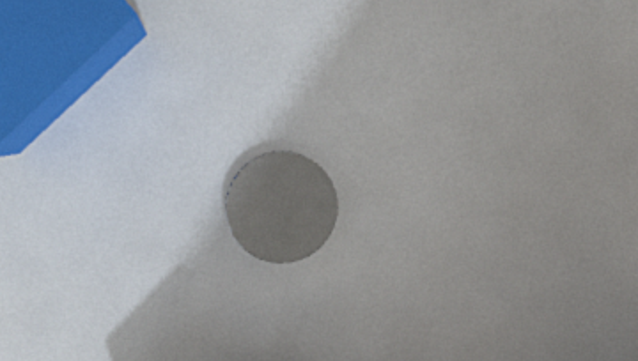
The 3D distance between the coin at x=280, y=207 and the spot at x=399, y=294 comes to 3 centimetres.
In this image, the depth of the coin at x=280, y=207 is roughly 19 centimetres.
The camera's distance to the spot at x=178, y=101 comes out to 19 centimetres.
